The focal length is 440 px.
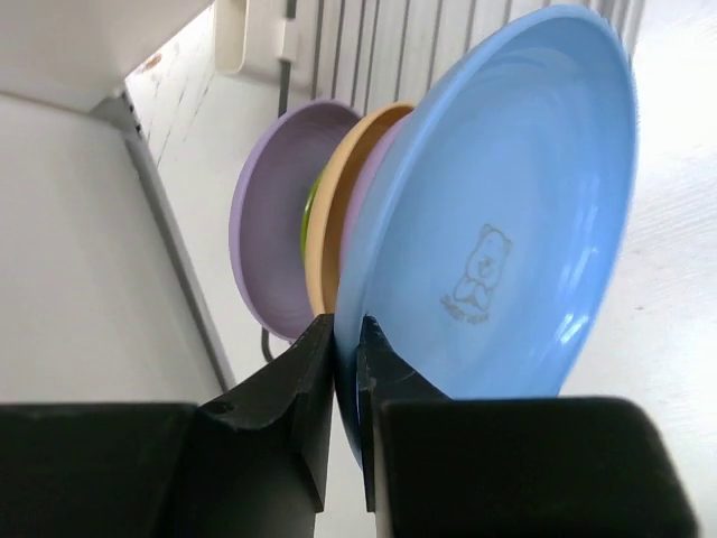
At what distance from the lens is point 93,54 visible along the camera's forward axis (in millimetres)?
523

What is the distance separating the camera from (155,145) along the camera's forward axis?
573 millimetres

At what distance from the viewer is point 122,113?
640mm

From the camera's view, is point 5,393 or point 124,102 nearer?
point 5,393

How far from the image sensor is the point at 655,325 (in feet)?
1.22

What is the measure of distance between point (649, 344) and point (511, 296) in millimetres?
239

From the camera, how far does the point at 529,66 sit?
16.1 cm

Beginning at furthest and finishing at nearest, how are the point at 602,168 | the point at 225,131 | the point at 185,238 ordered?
1. the point at 185,238
2. the point at 225,131
3. the point at 602,168

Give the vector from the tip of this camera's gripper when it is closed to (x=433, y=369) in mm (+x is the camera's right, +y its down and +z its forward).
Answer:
(36, 24, 38)

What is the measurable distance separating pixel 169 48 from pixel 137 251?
27.3 centimetres

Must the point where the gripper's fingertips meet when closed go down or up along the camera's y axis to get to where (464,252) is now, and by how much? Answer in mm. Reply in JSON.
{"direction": "up", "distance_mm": 26}

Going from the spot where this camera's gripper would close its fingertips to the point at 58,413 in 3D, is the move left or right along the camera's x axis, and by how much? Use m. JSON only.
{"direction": "left", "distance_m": 0.018}

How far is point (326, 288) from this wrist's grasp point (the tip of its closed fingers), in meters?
0.12

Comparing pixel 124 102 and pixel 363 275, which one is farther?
pixel 124 102

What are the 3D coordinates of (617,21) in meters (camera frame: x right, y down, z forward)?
(0.208, -0.206, 0.352)

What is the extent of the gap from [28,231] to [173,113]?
21.8 cm

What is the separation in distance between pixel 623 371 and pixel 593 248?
215mm

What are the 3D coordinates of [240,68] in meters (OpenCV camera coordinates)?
(-0.094, -0.160, 0.337)

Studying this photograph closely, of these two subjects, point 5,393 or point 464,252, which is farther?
point 5,393

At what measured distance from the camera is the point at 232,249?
288 mm

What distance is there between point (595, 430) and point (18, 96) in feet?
2.38

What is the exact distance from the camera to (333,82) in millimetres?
446

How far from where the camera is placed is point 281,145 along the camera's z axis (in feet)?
1.04

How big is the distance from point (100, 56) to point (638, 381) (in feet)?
2.25

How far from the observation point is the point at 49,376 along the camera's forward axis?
461 mm

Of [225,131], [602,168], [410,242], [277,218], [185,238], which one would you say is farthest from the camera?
[185,238]

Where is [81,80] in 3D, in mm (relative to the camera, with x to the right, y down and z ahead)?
(-361, -251, 558)
